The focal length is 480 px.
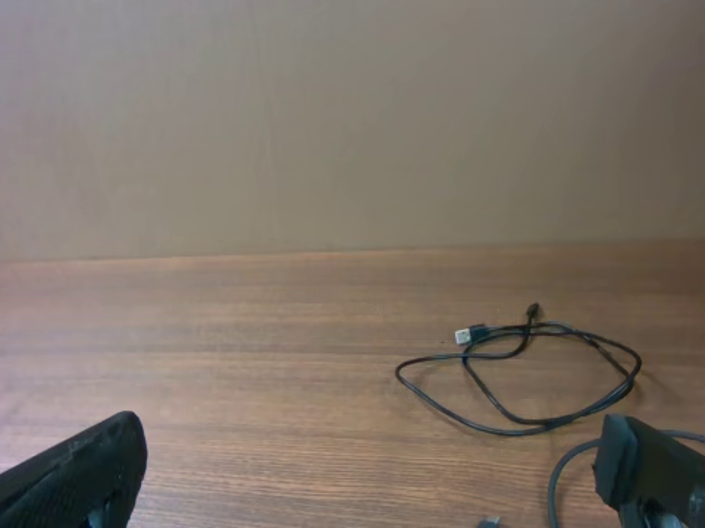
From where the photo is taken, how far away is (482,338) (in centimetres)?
43.1

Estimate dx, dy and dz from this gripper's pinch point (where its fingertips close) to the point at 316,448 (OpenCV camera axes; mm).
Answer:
(-30, 97, 246)

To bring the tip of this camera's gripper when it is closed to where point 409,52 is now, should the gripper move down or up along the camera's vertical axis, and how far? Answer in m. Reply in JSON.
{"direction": "up", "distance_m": 0.272}

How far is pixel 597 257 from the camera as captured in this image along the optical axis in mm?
548

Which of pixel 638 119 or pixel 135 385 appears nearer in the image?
pixel 135 385

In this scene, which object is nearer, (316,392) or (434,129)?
(316,392)

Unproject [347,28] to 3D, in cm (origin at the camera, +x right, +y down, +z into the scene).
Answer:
(-0.5, -26.3, 52.9)

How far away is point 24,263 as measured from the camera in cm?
75.6

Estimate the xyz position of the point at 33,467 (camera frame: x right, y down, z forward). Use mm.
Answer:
(-46, 29, 71)

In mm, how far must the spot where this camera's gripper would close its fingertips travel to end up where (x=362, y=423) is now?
276

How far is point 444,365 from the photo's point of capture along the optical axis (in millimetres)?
405

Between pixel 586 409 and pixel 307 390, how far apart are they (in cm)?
21.6

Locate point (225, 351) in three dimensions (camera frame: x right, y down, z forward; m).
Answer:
(-0.122, 0.084, 0.467)

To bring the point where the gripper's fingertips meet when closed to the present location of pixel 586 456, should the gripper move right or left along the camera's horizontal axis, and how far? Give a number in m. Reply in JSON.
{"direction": "right", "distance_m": 0.148}

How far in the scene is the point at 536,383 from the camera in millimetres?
370

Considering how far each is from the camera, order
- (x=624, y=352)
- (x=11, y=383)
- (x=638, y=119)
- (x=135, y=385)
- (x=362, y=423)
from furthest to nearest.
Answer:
(x=638, y=119) → (x=11, y=383) → (x=135, y=385) → (x=624, y=352) → (x=362, y=423)

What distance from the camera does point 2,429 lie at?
406mm

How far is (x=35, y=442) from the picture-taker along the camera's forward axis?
386 mm

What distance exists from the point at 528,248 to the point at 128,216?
0.552m

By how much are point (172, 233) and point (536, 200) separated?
501 mm

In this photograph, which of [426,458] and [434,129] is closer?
[426,458]

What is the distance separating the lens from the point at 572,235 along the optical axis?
59.0 cm

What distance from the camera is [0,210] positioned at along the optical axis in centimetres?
73.1

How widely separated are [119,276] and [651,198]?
69.1 cm

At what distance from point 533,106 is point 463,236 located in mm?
179

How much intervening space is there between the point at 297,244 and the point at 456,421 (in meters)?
0.383

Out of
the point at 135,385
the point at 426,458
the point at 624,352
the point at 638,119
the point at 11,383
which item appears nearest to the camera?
the point at 426,458
